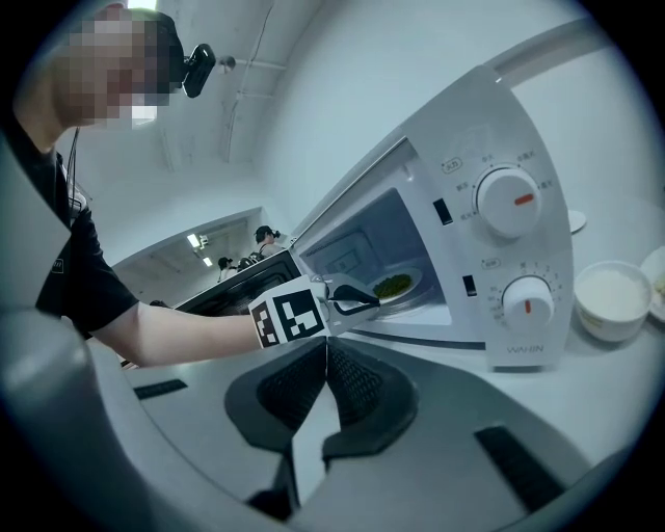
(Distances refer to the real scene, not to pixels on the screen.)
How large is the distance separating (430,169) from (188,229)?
2.663 m

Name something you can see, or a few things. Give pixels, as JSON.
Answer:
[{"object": "plate", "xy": [416, 278]}]

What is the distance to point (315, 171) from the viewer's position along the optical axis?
5.085 ft

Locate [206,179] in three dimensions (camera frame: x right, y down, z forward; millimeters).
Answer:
(-1959, -1321, 1940)

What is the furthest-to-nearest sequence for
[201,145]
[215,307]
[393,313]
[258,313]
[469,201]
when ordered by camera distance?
1. [201,145]
2. [215,307]
3. [393,313]
4. [258,313]
5. [469,201]

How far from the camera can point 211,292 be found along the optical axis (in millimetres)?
295

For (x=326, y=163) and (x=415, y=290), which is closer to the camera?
(x=415, y=290)

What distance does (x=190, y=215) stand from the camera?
69.79 inches

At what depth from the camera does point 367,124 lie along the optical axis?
3.126ft

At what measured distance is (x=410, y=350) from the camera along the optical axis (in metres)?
0.214

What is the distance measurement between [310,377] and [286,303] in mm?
87

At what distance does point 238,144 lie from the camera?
6.444 ft

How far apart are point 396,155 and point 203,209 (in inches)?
106.20

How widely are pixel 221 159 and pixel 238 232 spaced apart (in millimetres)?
2467

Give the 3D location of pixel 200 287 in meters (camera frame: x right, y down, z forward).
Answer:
(-3.774, 0.725, 3.786)

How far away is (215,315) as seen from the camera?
302 millimetres

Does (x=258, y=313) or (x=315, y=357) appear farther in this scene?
(x=258, y=313)

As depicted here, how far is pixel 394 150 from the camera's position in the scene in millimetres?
125
